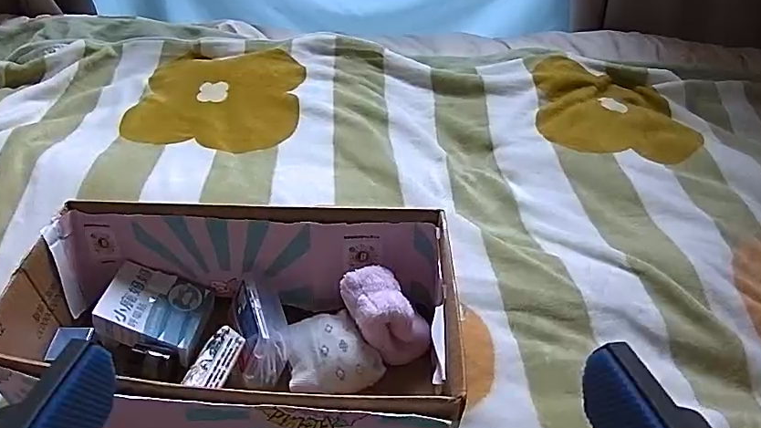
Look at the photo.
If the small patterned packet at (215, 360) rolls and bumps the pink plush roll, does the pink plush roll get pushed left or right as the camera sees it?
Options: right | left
right
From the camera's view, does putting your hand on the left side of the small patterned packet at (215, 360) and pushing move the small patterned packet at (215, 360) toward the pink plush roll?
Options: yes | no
yes
